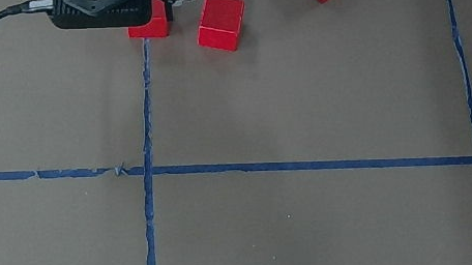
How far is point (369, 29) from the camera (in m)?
0.923
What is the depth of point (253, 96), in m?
0.880
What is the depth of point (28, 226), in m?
0.804
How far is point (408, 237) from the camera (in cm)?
81.4
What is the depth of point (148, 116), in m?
0.858
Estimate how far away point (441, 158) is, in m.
0.854
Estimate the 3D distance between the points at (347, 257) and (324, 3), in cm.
32.7
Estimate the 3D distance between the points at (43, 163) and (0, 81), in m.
0.121
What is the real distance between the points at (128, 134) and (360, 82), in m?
0.294
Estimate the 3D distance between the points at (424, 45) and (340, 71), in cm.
12.1
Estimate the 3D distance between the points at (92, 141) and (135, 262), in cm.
15.2
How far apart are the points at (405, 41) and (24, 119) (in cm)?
48.9
